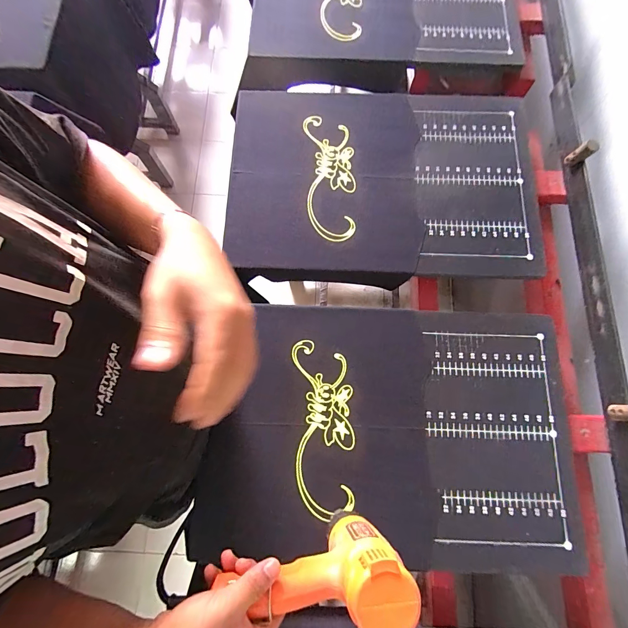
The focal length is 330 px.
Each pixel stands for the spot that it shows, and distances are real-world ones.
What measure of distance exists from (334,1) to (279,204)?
21.87 inches

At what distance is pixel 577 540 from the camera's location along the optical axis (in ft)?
1.670

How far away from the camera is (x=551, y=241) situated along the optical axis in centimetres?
69.0

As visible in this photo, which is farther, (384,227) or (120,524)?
(384,227)

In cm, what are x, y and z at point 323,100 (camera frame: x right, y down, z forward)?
(2.1, -45.7, 70.2)

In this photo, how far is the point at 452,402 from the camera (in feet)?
1.795

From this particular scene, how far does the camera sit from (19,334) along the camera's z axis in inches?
8.23

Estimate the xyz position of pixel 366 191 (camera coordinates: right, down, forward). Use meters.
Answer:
(0.105, -0.245, 0.655)

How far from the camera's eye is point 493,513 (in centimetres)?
51.1

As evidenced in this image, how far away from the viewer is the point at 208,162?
1.887 meters

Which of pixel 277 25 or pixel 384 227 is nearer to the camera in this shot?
pixel 384 227

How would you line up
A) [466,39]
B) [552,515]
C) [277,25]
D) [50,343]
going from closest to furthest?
[50,343] → [552,515] → [466,39] → [277,25]

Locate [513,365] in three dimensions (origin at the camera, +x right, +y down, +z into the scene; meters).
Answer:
(0.342, 0.089, 0.562)

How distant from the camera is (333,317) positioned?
0.575m

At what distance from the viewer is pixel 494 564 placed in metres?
0.496

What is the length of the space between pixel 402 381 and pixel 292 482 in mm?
246

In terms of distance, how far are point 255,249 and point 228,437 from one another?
33.6 cm

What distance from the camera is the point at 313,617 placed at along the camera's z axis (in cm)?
49.7

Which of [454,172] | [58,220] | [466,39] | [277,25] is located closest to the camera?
[58,220]

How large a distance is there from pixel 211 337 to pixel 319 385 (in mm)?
353

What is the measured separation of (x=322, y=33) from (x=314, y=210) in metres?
0.549

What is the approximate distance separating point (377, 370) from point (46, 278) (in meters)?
0.459

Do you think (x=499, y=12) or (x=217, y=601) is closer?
(x=217, y=601)
